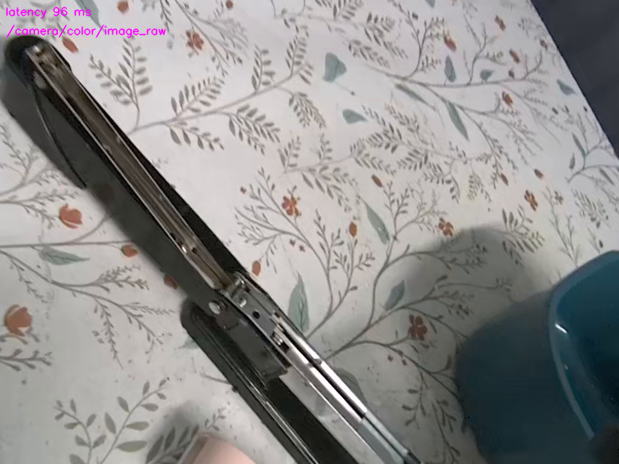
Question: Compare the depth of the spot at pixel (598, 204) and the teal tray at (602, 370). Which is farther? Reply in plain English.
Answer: The spot at pixel (598, 204), by depth.

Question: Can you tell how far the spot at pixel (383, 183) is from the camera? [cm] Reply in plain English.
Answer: The depth is 38.3 centimeters.

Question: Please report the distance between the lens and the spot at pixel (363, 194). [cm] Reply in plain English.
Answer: The depth is 36.4 centimeters.

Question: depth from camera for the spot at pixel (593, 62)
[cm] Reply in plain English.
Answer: It's 73.9 centimeters away.

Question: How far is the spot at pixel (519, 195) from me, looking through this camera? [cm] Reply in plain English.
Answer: Somewhere near 49.3 centimeters.

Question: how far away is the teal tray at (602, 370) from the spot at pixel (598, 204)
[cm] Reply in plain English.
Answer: It comes to 20.1 centimeters.

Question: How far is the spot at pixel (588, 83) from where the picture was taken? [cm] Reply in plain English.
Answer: It's roughly 74.3 centimeters from the lens.

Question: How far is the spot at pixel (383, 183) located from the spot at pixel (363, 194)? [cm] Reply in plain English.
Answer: ~2.5 centimeters

